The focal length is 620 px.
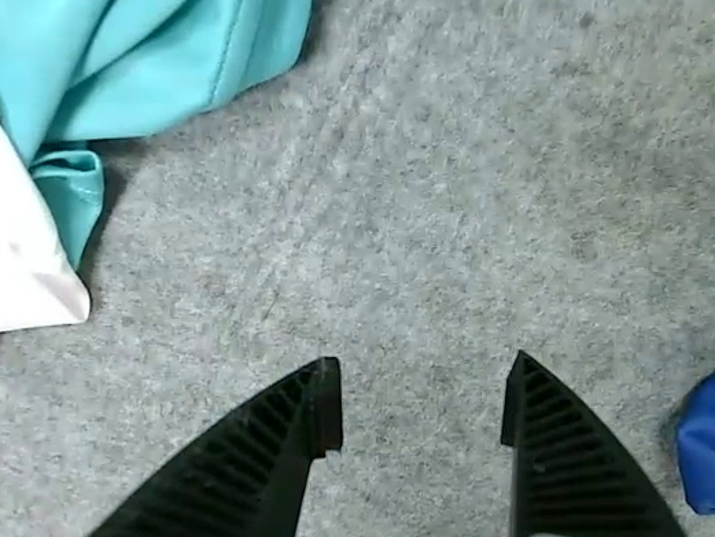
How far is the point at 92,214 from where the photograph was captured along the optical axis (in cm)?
20.7

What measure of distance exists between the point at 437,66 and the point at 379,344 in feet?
0.33

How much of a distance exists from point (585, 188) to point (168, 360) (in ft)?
0.54

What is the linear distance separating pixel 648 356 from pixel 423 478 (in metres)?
0.10

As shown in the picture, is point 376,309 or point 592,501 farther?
point 376,309

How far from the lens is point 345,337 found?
0.23 metres

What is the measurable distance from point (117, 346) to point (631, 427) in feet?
0.66

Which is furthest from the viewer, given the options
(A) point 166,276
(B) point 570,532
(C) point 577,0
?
(A) point 166,276

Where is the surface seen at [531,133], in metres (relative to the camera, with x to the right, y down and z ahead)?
(0.056, -0.044, 0.203)

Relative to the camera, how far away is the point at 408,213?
214 mm

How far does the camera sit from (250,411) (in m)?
0.11

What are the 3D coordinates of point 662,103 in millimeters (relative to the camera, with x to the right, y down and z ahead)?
(96, -52, 198)

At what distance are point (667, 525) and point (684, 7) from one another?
0.16m

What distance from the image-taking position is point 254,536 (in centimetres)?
8.5

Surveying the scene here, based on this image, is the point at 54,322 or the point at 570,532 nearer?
the point at 570,532

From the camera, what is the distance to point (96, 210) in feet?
0.68

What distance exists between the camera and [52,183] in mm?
198

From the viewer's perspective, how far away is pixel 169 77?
0.17 meters

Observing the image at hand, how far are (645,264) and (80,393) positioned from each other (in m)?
0.22

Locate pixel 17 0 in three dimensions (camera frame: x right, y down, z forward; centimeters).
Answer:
(-8.6, -6.7, 15.9)

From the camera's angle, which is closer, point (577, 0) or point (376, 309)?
point (577, 0)

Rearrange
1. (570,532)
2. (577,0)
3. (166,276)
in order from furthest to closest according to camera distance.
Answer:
(166,276), (577,0), (570,532)

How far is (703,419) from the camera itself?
230 mm
